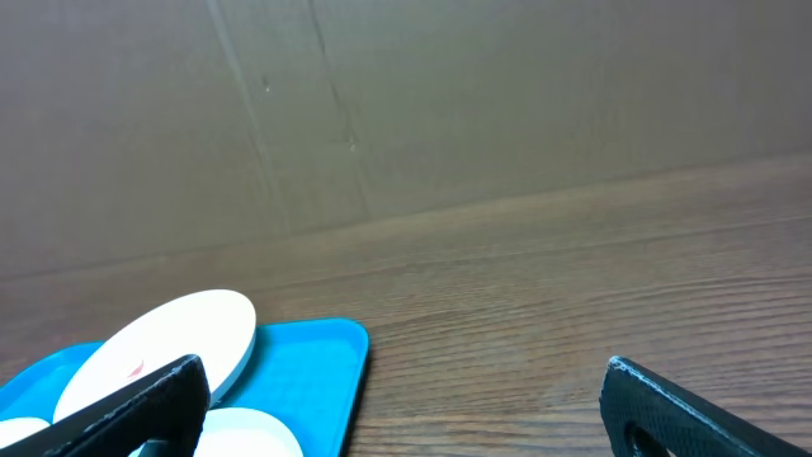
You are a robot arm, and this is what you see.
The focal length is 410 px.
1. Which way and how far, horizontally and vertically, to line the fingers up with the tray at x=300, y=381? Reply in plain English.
Go 9.2 centimetres to the left and 20.4 centimetres down.
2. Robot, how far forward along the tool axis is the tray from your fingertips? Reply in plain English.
About 20.1 centimetres.
